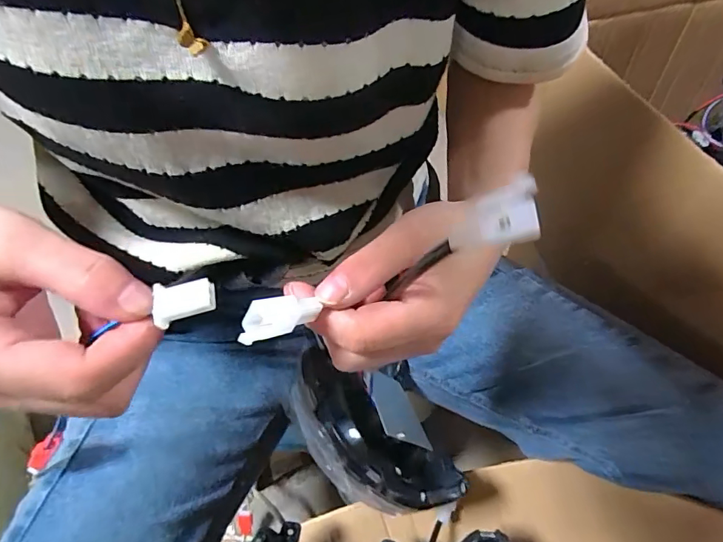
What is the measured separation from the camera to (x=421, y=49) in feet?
0.738

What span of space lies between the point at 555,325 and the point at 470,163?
6.65 inches

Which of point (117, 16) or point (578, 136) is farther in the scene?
point (578, 136)

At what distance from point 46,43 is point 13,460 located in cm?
66.8

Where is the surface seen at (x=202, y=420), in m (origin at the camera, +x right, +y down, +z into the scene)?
(-0.120, 0.113, 0.355)

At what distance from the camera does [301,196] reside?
0.922 ft

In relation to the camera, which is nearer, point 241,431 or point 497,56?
point 497,56

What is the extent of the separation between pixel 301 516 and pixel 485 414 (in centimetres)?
40.5

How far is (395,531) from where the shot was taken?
0.416 metres

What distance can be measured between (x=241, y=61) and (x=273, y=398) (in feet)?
0.941

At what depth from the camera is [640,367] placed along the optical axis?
0.331 metres

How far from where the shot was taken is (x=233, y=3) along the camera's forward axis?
18.7 cm

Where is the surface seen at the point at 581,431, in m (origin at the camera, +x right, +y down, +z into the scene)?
(0.168, 0.121, 0.341)

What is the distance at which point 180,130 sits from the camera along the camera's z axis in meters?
0.224

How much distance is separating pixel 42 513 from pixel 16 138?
0.258 metres

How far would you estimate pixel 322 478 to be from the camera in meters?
0.701

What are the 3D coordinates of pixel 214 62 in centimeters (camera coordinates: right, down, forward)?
(-6.4, -9.2, 20.0)

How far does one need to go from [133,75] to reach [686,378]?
392 millimetres

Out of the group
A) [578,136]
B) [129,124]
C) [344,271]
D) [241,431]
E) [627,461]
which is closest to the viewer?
[344,271]

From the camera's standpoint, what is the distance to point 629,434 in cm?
32.7

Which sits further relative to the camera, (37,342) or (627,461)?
(627,461)

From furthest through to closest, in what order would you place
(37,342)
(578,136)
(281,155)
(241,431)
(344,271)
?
(578,136) > (241,431) > (281,155) > (344,271) > (37,342)

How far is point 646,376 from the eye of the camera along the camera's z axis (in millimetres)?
327
